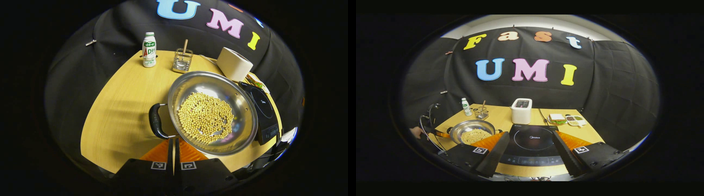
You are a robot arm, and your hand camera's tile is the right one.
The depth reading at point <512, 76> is 80.2 centimetres.
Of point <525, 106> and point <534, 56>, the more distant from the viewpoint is point <534, 56>.
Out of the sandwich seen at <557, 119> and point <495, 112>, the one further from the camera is point <495, 112>.
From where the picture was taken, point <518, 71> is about 77.1 centimetres away.
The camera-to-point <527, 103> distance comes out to 58.7 centimetres.
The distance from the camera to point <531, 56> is 70.1 centimetres.
